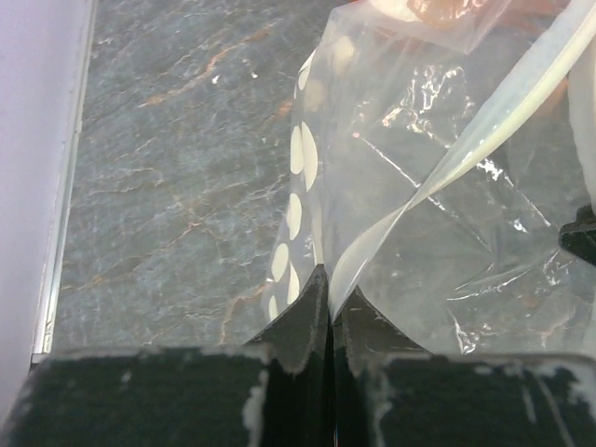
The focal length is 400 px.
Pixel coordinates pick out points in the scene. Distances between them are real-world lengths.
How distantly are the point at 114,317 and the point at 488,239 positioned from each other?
14.56 inches

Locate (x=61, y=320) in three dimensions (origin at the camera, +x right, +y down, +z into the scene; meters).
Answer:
(-0.252, 0.104, 0.454)

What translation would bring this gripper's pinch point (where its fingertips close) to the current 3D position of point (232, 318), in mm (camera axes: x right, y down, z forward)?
(-73, 69, 233)

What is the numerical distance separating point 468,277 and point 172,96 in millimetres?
368

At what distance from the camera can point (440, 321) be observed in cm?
31.2

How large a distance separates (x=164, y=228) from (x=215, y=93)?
15.5 centimetres

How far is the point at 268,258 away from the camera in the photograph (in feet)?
1.249

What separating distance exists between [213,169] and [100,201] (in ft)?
0.476

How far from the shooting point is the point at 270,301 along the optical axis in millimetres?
371

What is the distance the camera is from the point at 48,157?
1.739 feet

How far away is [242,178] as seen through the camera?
0.410 metres

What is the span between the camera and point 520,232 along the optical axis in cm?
29.5

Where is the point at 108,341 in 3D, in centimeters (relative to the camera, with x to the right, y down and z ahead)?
(-19.2, 12.0, 42.7)

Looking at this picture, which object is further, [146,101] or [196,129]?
[146,101]

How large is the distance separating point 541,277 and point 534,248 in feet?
0.076

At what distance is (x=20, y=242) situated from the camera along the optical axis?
0.516m

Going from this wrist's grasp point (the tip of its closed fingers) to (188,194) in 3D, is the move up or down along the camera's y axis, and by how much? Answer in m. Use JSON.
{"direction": "up", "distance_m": 0.049}

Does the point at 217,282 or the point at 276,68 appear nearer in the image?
the point at 217,282

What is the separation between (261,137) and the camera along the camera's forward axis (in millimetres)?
412

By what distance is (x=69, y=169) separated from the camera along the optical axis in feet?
1.648

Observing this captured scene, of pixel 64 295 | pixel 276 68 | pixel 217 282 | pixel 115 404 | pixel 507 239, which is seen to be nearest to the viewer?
pixel 115 404

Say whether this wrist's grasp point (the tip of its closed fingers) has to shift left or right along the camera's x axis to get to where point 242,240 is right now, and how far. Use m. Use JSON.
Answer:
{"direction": "left", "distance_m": 0.065}

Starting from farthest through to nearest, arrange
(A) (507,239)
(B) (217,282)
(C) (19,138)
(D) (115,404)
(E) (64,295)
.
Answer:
(C) (19,138), (E) (64,295), (B) (217,282), (A) (507,239), (D) (115,404)

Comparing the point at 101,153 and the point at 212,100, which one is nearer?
the point at 212,100

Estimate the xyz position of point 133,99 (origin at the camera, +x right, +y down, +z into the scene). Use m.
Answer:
(-0.190, -0.144, 0.486)

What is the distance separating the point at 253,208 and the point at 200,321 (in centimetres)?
12.0

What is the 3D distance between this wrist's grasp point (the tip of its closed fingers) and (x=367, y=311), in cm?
5.2
